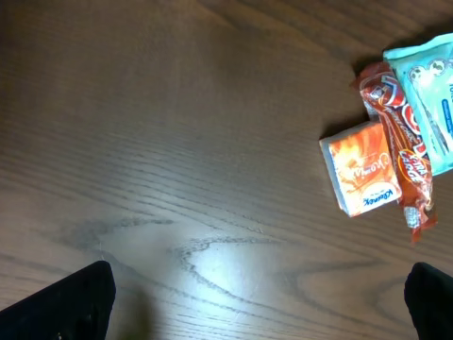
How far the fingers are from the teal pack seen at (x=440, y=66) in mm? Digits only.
247

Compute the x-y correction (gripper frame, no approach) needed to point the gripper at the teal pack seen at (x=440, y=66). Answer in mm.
right 150; up 39

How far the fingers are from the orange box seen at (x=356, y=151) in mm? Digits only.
190

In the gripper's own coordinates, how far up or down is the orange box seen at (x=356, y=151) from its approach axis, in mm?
down 28

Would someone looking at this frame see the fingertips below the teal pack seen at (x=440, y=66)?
yes

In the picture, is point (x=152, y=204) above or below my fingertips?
above

